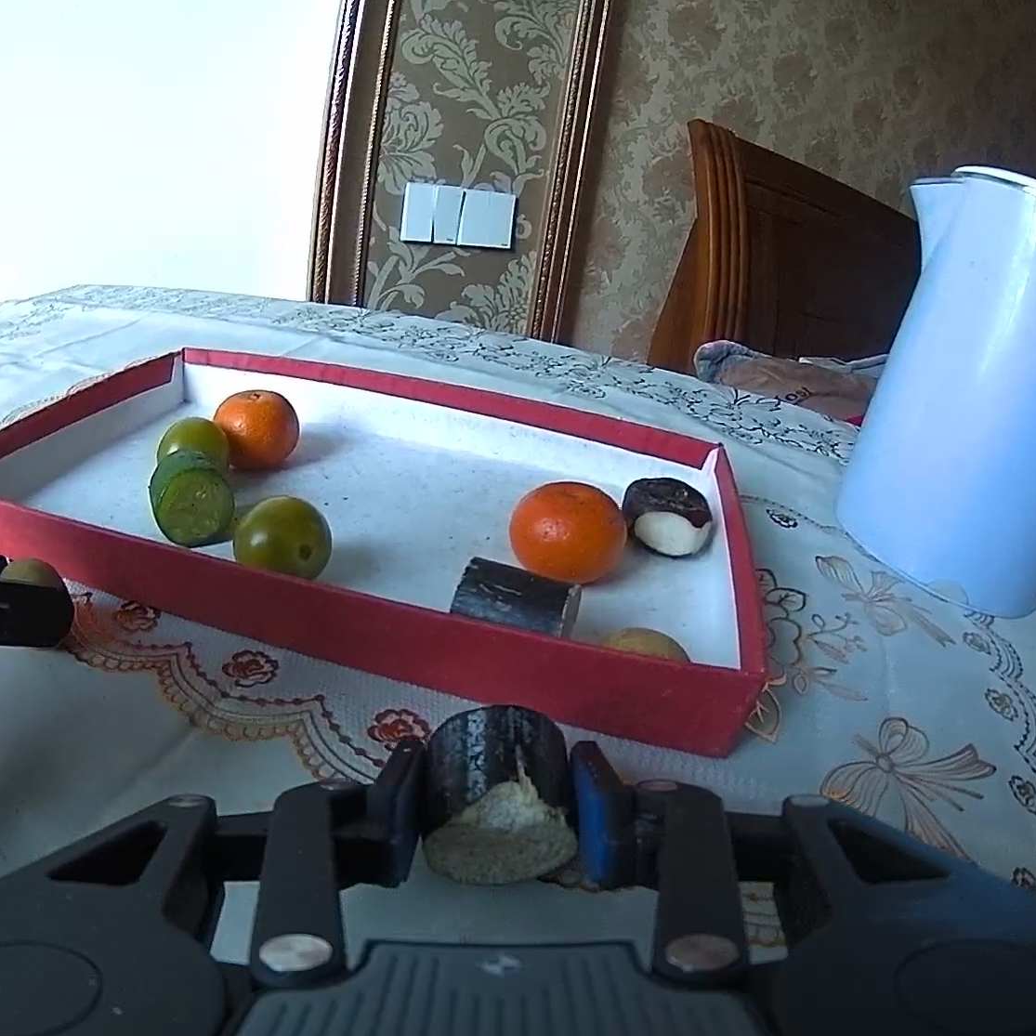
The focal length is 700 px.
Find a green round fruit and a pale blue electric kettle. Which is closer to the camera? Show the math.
Green round fruit: pixel (284, 536), depth ~ 22.3 cm
Pale blue electric kettle: pixel (971, 485), depth ~ 29.7 cm
Depths: 22.3 < 29.7
Closer: green round fruit
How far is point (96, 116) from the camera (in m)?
0.704
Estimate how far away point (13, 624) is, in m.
0.157
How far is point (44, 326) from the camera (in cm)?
54.5
